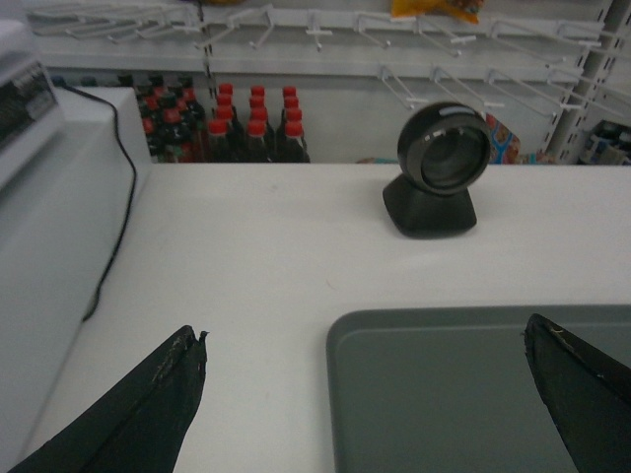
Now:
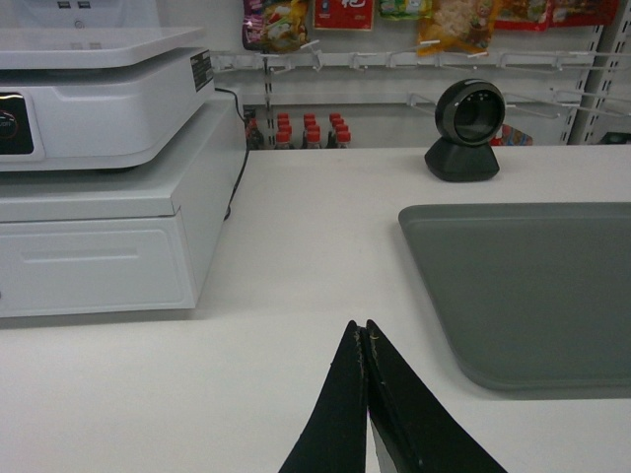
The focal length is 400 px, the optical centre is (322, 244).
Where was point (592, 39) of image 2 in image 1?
[601, 6]
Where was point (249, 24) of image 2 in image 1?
out of view
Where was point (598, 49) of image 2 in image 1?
[607, 20]
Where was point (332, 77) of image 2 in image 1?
[287, 40]
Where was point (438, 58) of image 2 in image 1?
[417, 23]
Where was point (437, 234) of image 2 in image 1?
[380, 362]
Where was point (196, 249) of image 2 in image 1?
out of view
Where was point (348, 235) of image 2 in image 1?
[256, 356]
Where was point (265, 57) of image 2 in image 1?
[201, 11]
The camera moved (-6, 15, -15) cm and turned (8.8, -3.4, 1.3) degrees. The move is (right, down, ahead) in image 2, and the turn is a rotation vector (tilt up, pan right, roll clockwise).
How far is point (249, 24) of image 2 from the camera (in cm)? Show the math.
In image 1: out of view, so can't triangulate
Depth by eye ≈ 100.3 cm
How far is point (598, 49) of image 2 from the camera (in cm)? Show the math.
In image 1: (607, 20)
Lens distortion: small
Corrected for the turn = (607, 20) rotated by (-8.8, 3.4, -1.3) degrees = (617, 81)
Disparity in y = 81 − 49 = 32 px
Pixels from centre = 81 − 244 = -163 px
Depth = (focal length × move down − pixels from centre × move ahead) / disparity = (400 × 15 − (-163) × (-15)) / 32 = (6000 − 2445) / 32 = 3555 / 32 = 111.1 cm
